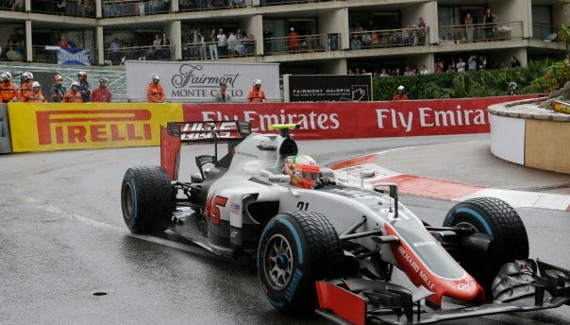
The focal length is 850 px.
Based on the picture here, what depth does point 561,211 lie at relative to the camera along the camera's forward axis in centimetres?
1060

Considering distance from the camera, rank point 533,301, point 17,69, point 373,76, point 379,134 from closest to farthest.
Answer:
point 533,301
point 379,134
point 17,69
point 373,76

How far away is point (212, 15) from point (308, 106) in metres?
24.2

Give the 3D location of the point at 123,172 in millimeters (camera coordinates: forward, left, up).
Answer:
(15459, 2945, -180)

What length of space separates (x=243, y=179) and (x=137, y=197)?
1600 mm

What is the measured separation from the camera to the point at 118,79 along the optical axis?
39.3 metres

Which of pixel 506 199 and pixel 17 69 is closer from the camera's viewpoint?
pixel 506 199

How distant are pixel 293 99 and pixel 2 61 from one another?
19672 millimetres

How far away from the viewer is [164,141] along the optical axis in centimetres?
1027

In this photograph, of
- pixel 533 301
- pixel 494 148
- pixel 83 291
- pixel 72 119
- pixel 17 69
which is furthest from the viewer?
pixel 17 69

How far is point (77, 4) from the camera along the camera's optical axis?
48681mm

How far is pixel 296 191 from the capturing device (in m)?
7.04

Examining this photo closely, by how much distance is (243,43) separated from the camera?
47013 millimetres

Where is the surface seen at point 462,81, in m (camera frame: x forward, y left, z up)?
(43.77, -9.05, 4.11)

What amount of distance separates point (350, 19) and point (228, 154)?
4295 cm

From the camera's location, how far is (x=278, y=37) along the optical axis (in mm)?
49574

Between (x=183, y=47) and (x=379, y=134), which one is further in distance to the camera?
(x=183, y=47)

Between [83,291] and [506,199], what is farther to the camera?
[506,199]

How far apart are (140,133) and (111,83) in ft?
56.0

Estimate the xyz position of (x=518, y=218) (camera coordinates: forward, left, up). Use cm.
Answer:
(641, -173, -42)

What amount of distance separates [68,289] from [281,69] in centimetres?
4457

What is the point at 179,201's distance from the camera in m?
9.56

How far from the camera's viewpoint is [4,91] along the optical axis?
22.7 metres
